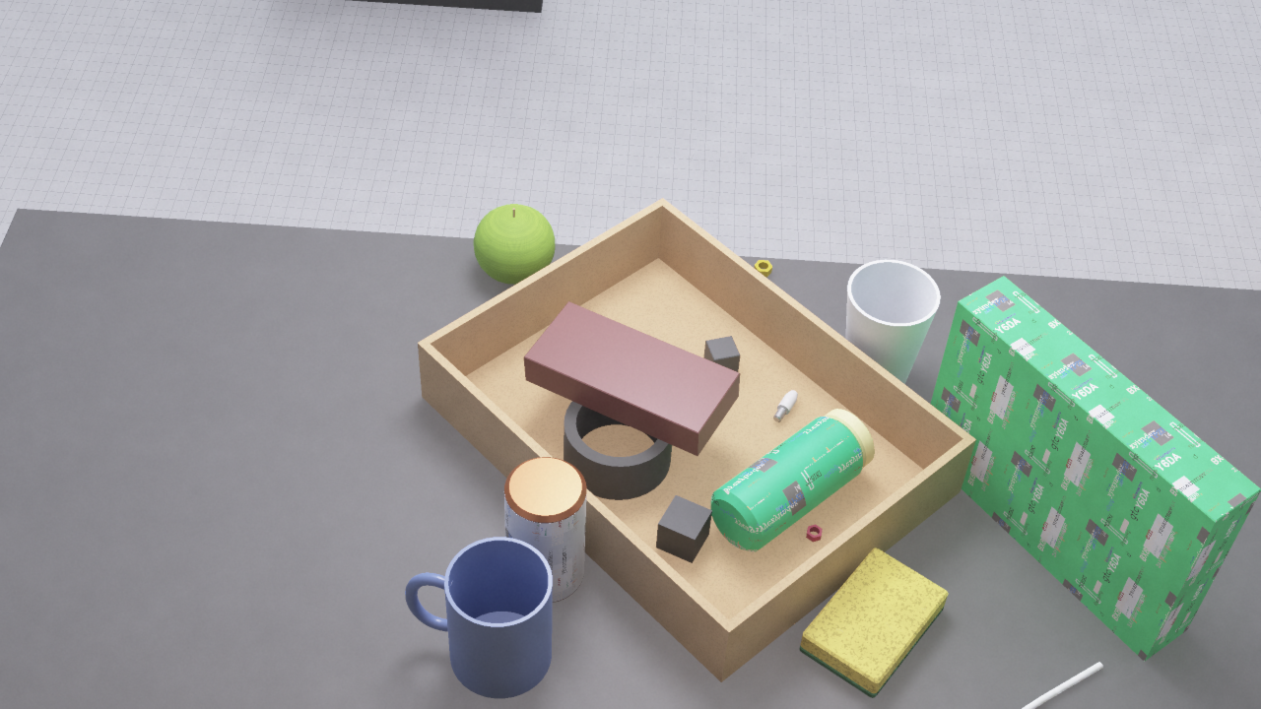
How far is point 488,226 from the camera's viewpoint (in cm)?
159.8

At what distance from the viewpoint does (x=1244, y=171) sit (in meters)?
2.855

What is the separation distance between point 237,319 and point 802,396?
54.6 centimetres

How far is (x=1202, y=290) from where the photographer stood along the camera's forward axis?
167.3 cm

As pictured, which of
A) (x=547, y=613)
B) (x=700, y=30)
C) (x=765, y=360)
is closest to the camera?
(x=547, y=613)

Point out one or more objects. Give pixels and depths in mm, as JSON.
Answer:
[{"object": "can", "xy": [550, 517], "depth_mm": 1303}, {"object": "sponge", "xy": [873, 622], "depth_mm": 1361}]

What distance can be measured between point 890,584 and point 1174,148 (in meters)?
1.761

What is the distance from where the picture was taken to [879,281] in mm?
1534

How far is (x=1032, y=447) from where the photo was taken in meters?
1.376

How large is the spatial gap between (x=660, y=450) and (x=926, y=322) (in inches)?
10.47

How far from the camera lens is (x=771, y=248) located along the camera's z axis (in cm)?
268.1

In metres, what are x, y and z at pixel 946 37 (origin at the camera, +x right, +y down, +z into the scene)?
(0.587, -0.589, 3.077)

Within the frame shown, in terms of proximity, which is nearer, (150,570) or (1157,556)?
(1157,556)

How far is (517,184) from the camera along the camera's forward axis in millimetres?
2760

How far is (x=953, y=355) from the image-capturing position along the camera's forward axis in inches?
55.63

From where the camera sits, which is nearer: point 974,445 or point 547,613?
point 547,613

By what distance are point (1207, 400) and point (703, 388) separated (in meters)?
0.503

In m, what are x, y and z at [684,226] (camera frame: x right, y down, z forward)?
(0.052, -0.124, 1.605)
